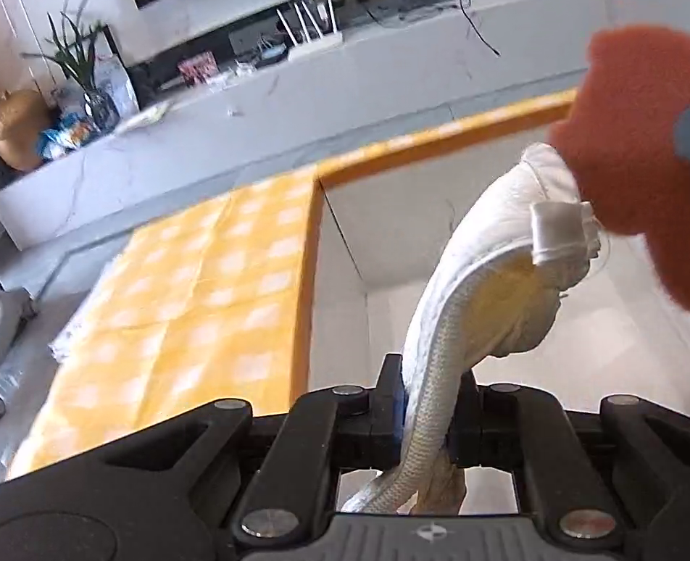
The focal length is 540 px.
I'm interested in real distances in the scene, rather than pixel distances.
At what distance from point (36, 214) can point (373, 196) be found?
2.10 metres

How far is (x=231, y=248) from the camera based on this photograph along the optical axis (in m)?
0.57

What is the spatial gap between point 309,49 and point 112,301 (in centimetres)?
131.6

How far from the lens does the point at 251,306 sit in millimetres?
474

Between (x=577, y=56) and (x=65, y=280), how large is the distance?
184.2cm

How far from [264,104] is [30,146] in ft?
3.36

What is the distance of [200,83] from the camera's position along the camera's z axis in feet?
6.09

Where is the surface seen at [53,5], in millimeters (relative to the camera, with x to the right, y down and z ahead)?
(-1183, -1013, 1694)

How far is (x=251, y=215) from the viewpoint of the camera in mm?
617

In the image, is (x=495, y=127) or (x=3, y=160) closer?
(x=495, y=127)

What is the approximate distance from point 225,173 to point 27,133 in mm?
877

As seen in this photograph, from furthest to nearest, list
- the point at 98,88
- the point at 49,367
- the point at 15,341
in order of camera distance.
the point at 98,88 → the point at 15,341 → the point at 49,367

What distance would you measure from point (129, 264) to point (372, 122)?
1236 millimetres

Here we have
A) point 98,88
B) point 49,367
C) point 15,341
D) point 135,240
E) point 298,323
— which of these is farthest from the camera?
point 98,88

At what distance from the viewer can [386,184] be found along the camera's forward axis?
0.37 metres

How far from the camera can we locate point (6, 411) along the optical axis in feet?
3.99

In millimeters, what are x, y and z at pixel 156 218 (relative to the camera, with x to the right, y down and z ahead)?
(-650, -200, 1779)

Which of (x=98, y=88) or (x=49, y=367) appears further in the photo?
(x=98, y=88)

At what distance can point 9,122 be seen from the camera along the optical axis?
1.77 m

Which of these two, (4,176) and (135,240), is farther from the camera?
(4,176)

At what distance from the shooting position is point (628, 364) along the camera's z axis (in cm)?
28.3

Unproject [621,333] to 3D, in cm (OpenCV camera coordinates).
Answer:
(16.7, 3.5, 30.1)

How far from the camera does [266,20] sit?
68.58 inches
